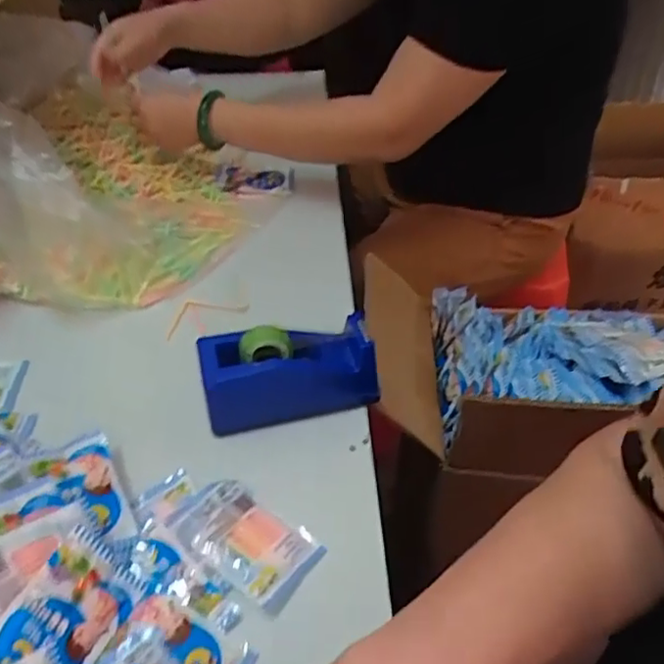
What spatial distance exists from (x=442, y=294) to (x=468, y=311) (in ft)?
0.136

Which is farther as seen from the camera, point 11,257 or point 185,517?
point 11,257

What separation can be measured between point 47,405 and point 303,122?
0.415 metres

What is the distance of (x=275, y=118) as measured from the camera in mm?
720

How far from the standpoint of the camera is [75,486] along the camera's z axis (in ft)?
1.477

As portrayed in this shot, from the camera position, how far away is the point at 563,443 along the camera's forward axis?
0.569 meters

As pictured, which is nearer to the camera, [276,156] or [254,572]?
[254,572]

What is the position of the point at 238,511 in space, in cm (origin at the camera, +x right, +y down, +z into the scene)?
(-6.9, 13.2, 45.6)

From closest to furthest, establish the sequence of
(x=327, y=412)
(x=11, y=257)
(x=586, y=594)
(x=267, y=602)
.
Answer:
1. (x=586, y=594)
2. (x=267, y=602)
3. (x=327, y=412)
4. (x=11, y=257)

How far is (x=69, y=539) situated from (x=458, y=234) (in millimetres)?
614

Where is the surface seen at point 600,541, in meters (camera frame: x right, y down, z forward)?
(0.148, 0.115, 0.341)

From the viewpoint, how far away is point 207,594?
0.417 meters

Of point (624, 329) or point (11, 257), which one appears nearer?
point (11, 257)

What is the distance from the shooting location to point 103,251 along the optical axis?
639 mm

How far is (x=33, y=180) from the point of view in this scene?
57.8cm

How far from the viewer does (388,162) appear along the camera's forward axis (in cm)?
73.3

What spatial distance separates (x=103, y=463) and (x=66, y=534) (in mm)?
81

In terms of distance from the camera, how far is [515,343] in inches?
29.88

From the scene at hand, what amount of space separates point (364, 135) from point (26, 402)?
0.444 meters

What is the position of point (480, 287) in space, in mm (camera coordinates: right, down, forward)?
(219, -66, 916)

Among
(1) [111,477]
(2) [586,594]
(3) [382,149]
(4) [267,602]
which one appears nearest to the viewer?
(2) [586,594]

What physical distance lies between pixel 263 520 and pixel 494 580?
0.190m

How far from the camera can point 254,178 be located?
835 millimetres
